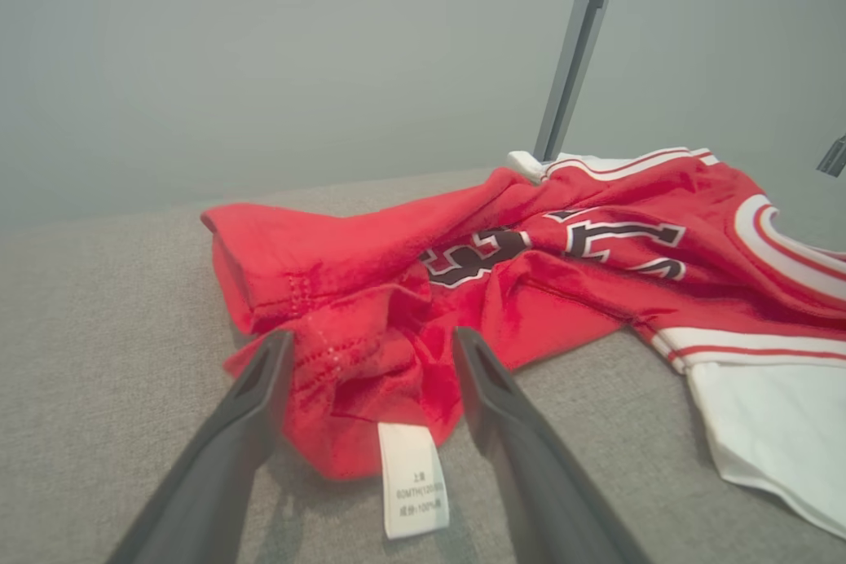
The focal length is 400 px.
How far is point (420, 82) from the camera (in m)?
0.578
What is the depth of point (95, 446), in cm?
14.0
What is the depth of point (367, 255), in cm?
14.7
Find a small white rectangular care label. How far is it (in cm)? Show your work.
Position in the image: (412, 481)
Edge pixels: (411, 425), (417, 533)
Size in pixels = sqrt((417 - 411)**2 + (533 - 425)**2) = 108 px
Real size ~ 3.1 cm
Depth = focal length * real size / size in pixels = 400 * 3.1 / 108 = 11.5 cm
